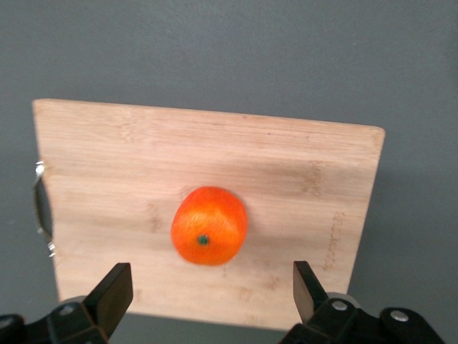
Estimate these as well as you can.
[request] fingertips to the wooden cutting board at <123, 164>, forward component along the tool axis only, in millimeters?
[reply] 116 millimeters
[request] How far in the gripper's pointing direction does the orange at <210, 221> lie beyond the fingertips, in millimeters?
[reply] 62 millimeters
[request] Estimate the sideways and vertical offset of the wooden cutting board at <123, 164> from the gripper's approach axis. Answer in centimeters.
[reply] Left by 9.7 centimeters / up by 6.3 centimeters
